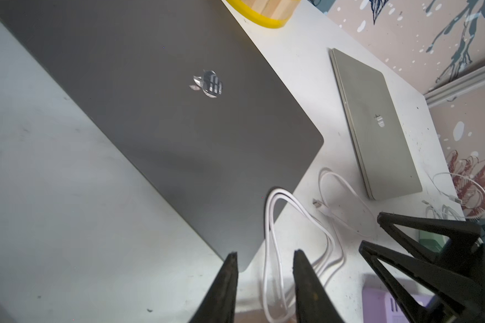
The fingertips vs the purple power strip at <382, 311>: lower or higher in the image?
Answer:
In the image, the fingertips appear higher than the purple power strip at <382, 311>.
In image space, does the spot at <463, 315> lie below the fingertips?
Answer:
Yes.
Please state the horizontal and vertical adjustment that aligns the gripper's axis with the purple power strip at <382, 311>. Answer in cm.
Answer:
To line the gripper up with the purple power strip at <382, 311> in its own frame, it should move 14.6 cm right and 17.7 cm down.
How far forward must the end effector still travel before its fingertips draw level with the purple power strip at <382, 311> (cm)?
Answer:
The purple power strip at <382, 311> is 6.0 cm ahead.
